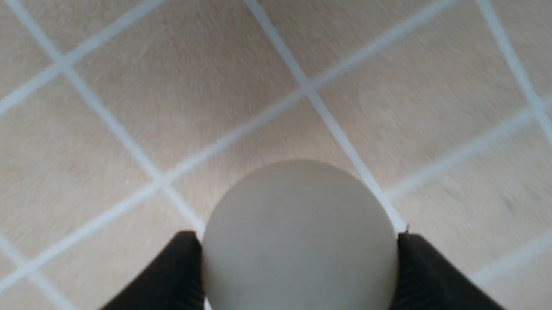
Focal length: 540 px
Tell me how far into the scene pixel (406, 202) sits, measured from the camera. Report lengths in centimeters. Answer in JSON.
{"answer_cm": 15}
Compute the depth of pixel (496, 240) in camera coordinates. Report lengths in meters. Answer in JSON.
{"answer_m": 0.16}
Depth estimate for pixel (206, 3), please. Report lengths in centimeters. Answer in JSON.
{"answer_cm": 13}
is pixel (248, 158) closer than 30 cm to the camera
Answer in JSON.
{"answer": true}
